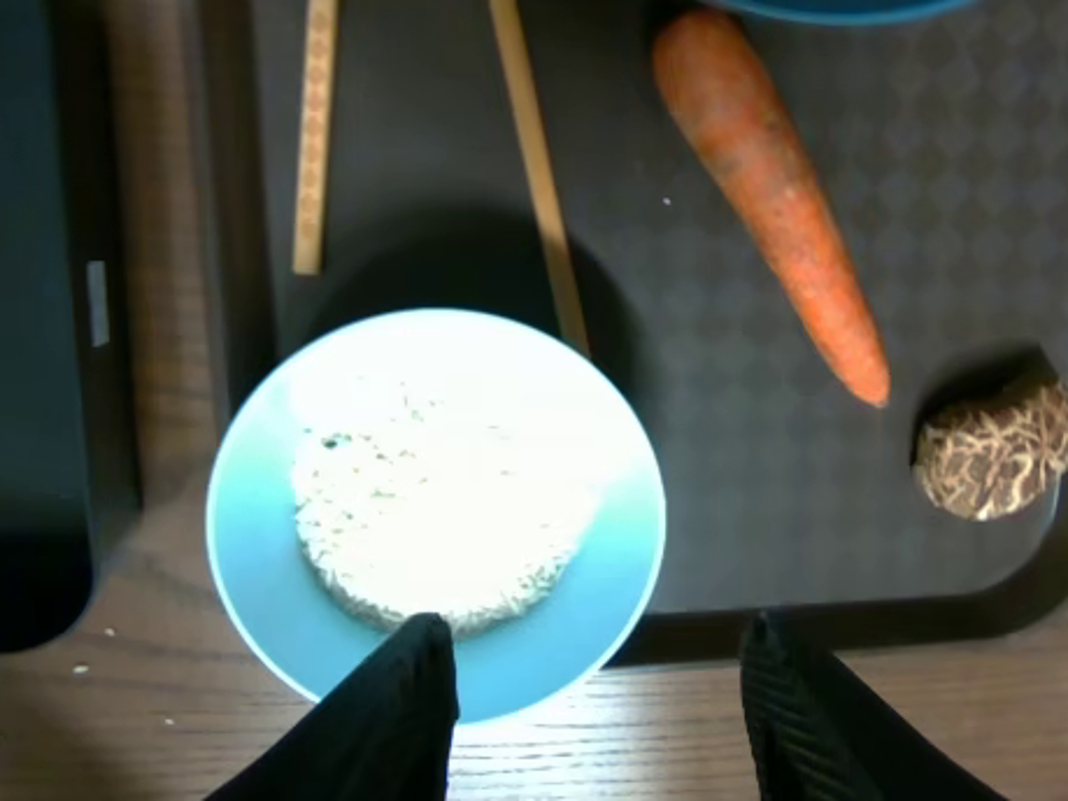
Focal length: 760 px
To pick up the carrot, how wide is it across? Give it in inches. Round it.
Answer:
~1 inch.
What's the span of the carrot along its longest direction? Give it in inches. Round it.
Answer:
~5 inches.
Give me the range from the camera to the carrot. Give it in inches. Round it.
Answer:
~8 inches.
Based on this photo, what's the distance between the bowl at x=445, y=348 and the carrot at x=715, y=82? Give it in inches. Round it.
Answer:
~4 inches.
